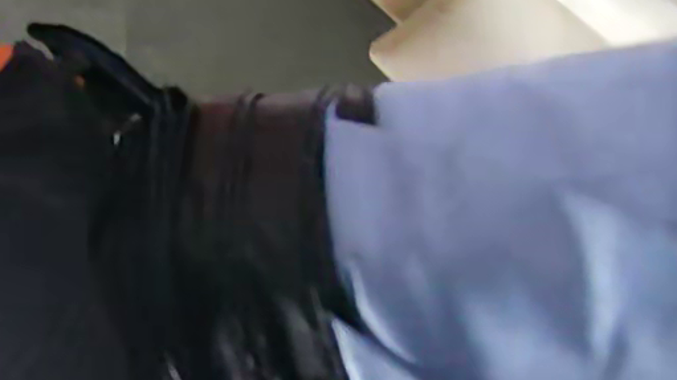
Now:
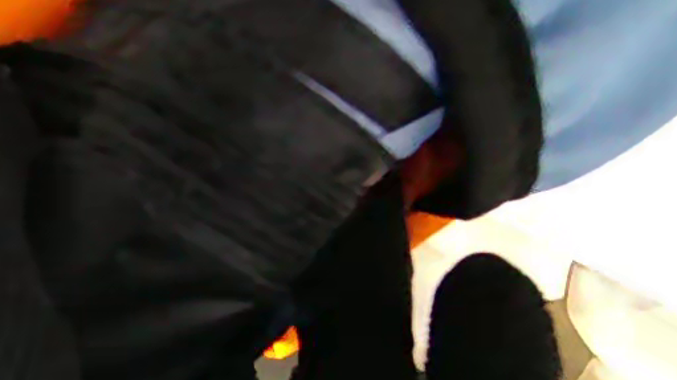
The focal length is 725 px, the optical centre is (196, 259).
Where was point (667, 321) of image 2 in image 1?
out of view
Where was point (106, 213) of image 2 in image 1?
moved
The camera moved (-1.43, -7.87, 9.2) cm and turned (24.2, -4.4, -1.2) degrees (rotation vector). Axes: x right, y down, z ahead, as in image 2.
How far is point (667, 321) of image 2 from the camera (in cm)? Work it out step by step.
In image 1: out of view, so can't triangulate
Depth by eye ≈ 57.3 cm
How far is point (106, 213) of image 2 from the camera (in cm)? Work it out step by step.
In image 1: it moved, so can't triangulate
Depth by eye ≈ 8.6 cm
